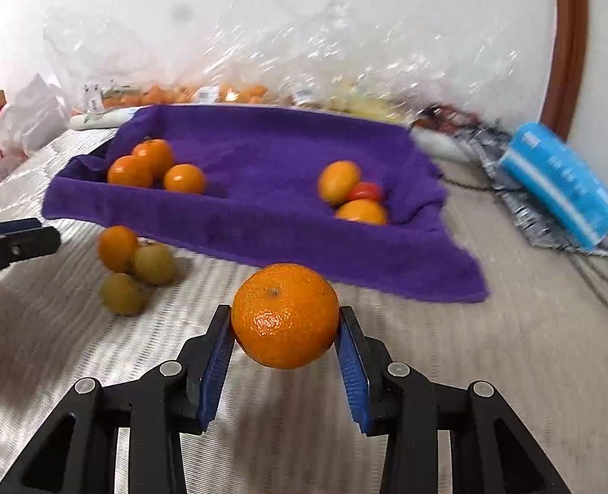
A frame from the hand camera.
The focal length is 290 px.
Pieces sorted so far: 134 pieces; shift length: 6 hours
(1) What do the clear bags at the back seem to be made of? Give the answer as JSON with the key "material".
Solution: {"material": "plastic"}
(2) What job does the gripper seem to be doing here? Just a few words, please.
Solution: Picking up and moving fruit
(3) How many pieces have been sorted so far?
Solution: So far, 134 pieces have been sorted.
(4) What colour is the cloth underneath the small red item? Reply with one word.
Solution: Purple
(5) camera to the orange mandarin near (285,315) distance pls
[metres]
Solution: 0.098m.
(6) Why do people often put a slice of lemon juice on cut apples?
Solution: The acid in lemon juice slows down the browning of the cut apple.
